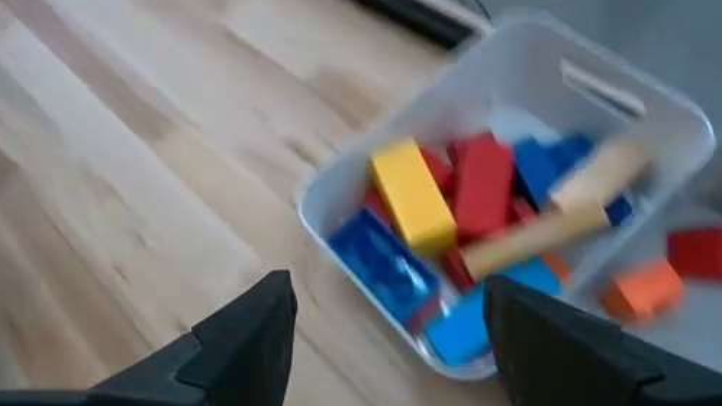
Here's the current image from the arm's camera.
<question>Would the hand remain short of the small blue brick at 395,274 following a 10 cm forward move along its axis?
A. No B. Yes</question>
<answer>B</answer>
<question>How much left-right adjustment before the fingers are lined up with the small blue brick at 395,274?</question>
<answer>1.5 cm to the right</answer>
<question>What lateral offset do the fingertips have to make up to be aligned with the yellow block at 418,206?
A. 2.9 cm to the left B. 2.9 cm to the right</question>
<answer>B</answer>
